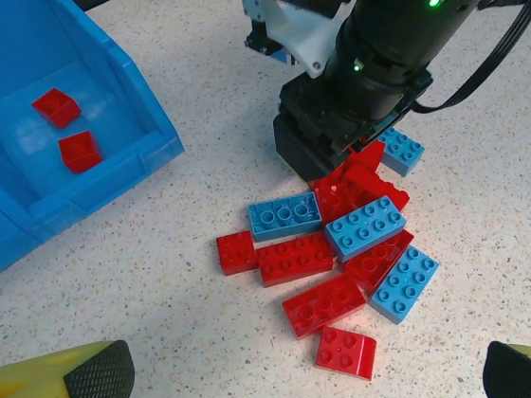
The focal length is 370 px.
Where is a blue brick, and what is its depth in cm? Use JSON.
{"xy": [355, 232], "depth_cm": 31.2}
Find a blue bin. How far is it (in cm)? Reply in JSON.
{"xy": [53, 47], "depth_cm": 42.4}
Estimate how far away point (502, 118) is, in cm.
42.6
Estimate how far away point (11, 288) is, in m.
0.332
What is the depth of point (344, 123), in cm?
25.7
